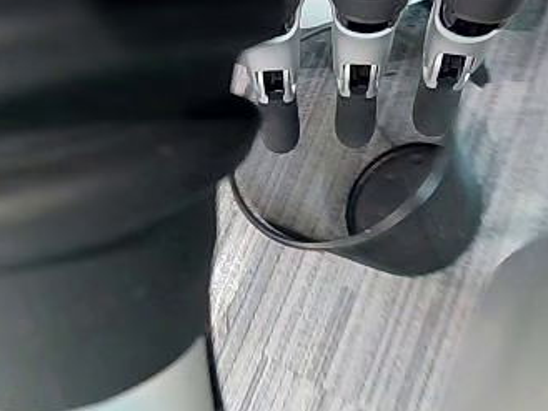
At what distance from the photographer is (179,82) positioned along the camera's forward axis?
54 millimetres

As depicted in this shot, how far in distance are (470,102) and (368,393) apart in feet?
1.248

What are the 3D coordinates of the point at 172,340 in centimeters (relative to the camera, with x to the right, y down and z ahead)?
(-1.2, 1.6, 6.3)

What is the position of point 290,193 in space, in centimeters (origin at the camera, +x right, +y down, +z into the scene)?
(2.4, -1.6, 69.6)

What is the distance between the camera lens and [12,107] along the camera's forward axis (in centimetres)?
4.8

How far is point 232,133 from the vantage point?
0.197ft

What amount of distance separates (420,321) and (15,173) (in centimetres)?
58.7

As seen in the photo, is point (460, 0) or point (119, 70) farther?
point (460, 0)

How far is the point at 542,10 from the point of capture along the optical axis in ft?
1.956

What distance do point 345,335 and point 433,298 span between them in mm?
120

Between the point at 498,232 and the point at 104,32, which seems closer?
the point at 104,32

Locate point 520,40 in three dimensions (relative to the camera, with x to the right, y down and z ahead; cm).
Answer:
(31.6, -21.1, 60.2)

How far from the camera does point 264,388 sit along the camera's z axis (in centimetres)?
67.2

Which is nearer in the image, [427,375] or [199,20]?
[199,20]

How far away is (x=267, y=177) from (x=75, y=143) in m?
0.673

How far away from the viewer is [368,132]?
176 mm

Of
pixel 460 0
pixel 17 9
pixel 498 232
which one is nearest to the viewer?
pixel 17 9

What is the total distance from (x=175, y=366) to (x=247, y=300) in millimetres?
666

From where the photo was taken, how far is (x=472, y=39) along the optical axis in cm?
12.3

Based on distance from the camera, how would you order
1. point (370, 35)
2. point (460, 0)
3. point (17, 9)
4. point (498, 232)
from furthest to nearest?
point (498, 232) → point (370, 35) → point (460, 0) → point (17, 9)

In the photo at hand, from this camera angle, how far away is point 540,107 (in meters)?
0.570

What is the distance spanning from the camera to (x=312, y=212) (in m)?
0.668

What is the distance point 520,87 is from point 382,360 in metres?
0.374
